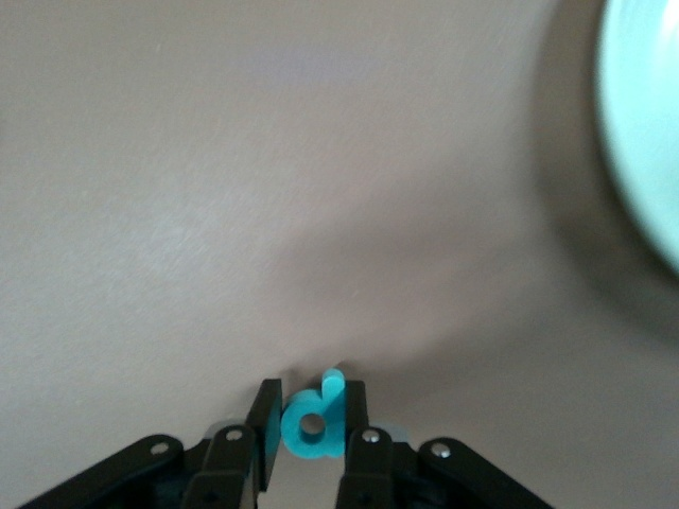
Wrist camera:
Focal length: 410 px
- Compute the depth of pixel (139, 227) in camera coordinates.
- About 6.6 inches
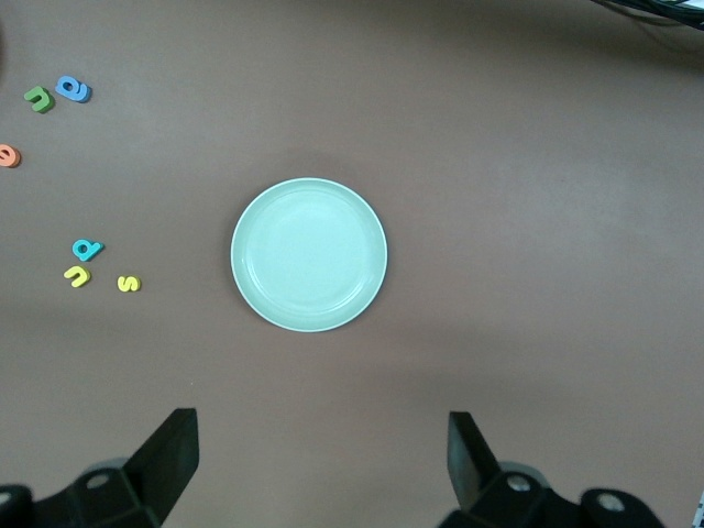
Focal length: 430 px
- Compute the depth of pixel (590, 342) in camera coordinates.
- About 24.4 inches
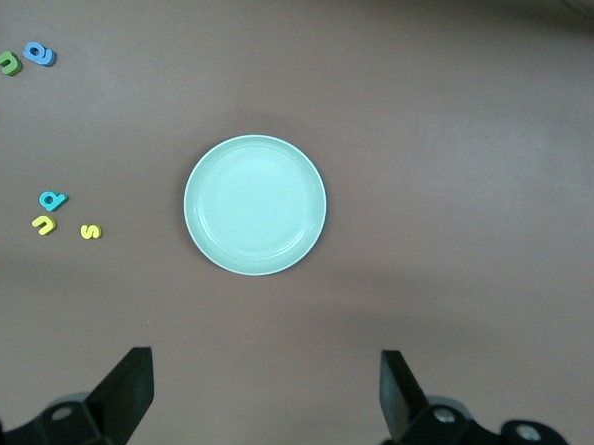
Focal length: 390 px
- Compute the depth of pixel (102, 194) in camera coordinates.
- About 21.4 inches
